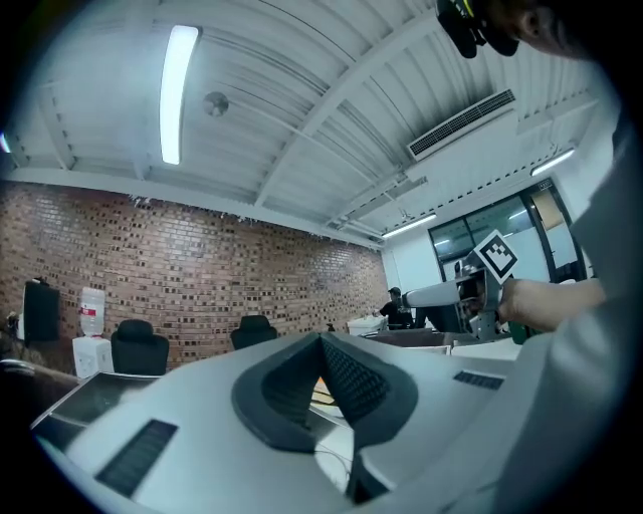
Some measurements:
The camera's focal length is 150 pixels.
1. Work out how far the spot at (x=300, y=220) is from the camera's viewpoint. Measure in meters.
3.70
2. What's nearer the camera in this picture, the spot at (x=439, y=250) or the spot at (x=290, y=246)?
spot at (x=290, y=246)
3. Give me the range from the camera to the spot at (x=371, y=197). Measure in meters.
3.28
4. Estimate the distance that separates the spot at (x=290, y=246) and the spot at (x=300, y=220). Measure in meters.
0.85
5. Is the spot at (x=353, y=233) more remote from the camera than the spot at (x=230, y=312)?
Yes.
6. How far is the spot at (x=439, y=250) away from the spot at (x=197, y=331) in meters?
6.68
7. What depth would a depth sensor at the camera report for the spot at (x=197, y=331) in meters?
1.61
